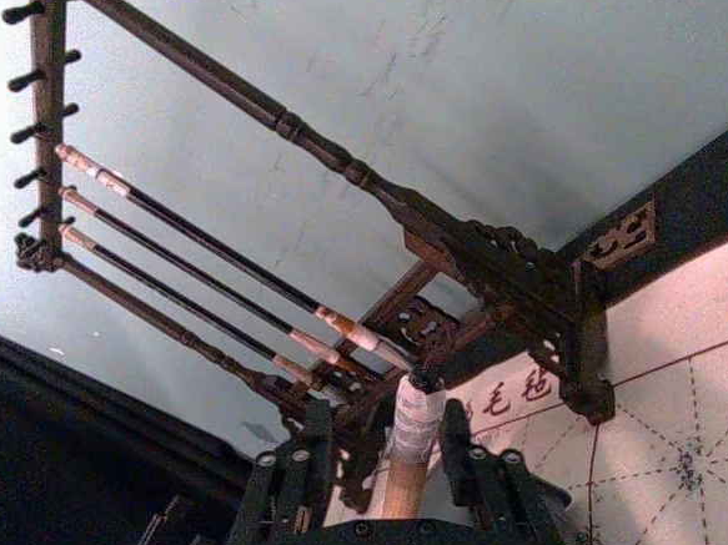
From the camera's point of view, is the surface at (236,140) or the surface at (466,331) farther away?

The surface at (236,140)

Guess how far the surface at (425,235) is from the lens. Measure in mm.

About 252 millimeters

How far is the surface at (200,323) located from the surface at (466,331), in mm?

About 483 millimeters

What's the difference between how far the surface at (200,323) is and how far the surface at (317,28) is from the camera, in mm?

About 367 millimeters

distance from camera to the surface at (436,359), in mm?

About 323 millimeters

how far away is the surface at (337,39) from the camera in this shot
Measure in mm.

About 317 millimeters

